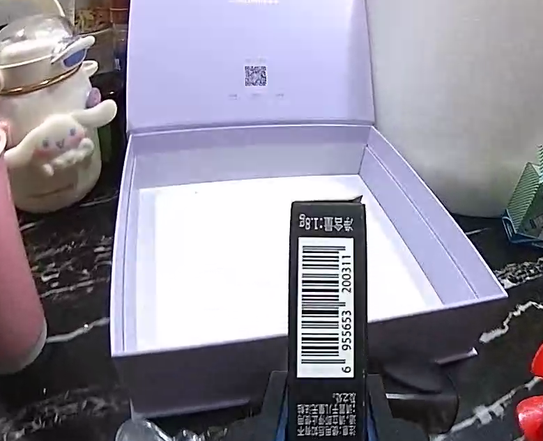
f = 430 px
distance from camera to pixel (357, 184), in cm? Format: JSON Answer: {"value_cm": 40.8}
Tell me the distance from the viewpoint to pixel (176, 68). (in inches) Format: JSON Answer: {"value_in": 13.8}
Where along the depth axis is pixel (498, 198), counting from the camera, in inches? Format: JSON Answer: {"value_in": 14.8}
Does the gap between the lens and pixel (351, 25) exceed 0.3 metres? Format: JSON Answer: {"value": true}
